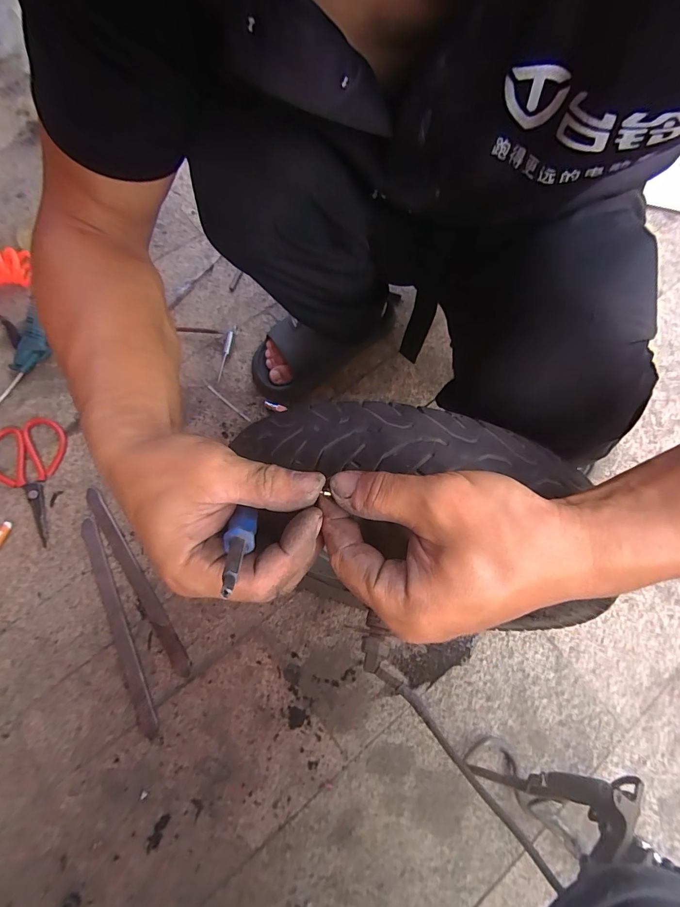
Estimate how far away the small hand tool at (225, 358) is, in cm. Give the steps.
Edge pixels: (228, 330), (219, 383)
Real span across the view ≈ 8.6 cm
Span in pixels = √((228 - 219)² + (383 - 330)²) = 54 px
Focal length ≈ 390 px
Depth = focal length · real span / span in pixels = 390 · 8.6 / 54 = 62.1 cm
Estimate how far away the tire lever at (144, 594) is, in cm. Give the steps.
Edge pixels: (89, 488), (188, 676)
Real span across the view ≈ 29.4 cm
Span in pixels = √((188 - 89)² + (676 - 488)²) = 212 px
Depth = focal length · real span / span in pixels = 390 · 29.4 / 212 = 54.1 cm
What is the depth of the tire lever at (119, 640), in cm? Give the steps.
Edge pixels: (85, 520), (154, 740)
Real span across the view ≈ 30.8 cm
Span in pixels = √((154 - 85)² + (740 - 520)²) = 231 px
Depth = focal length · real span / span in pixels = 390 · 30.8 / 231 = 52.0 cm
